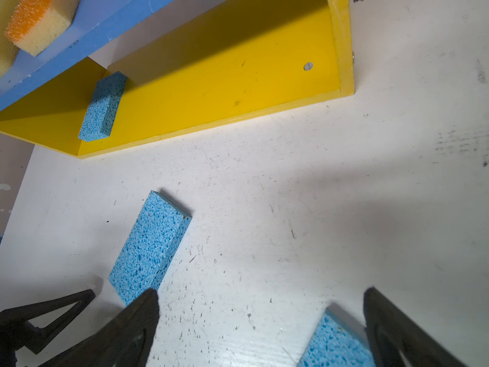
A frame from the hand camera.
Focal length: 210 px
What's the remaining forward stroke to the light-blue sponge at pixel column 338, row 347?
0.7 in
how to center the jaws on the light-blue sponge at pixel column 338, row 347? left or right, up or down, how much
Right: 2.1 in / down: 2.9 in
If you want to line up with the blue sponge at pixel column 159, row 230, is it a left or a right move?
Left
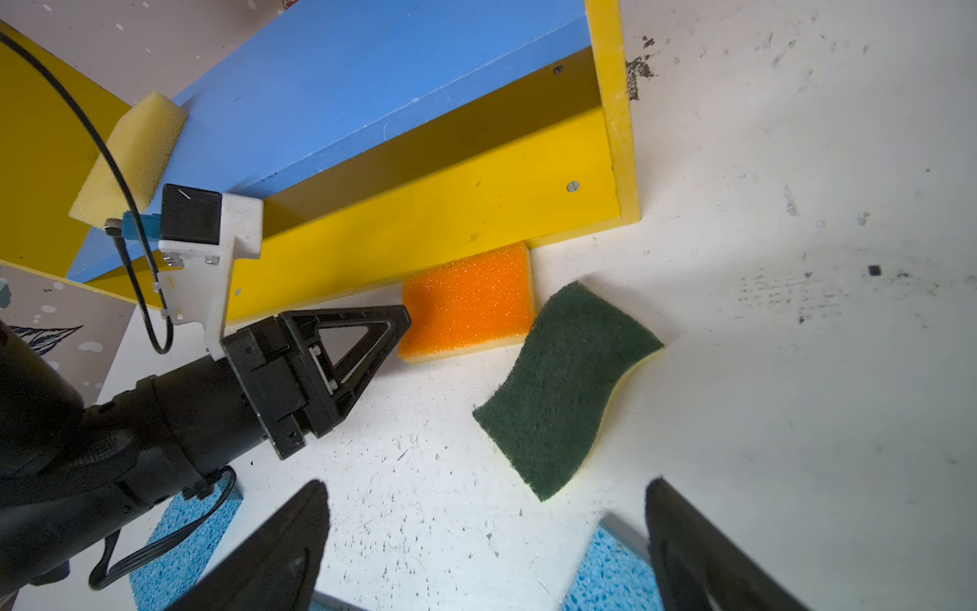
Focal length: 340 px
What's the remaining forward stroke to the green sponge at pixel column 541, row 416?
3.8 in
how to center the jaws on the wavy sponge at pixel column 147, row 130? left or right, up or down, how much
Left: 11.8 in / up: 3.1 in
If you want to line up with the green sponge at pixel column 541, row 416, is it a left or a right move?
Right
